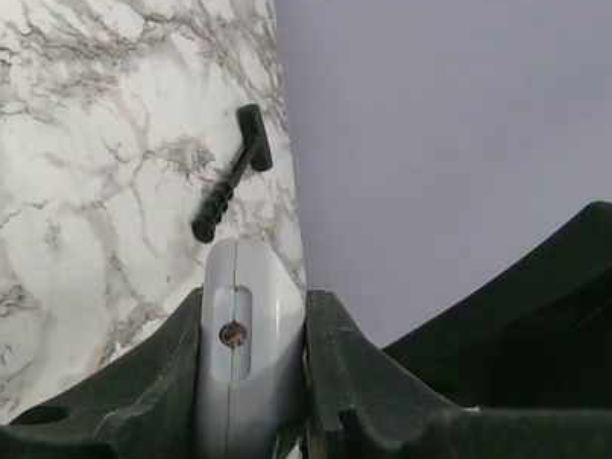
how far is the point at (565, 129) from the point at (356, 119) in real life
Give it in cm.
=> They're about 27.7 cm apart.
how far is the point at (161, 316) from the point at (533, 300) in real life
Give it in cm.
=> They're about 29.8 cm apart.
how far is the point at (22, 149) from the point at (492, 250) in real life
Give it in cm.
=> They're about 64.9 cm apart.
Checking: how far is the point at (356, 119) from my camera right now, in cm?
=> It's roughly 84.5 cm from the lens.
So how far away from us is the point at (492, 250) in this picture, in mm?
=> 805 mm.
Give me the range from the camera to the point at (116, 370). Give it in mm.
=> It's 93 mm away.
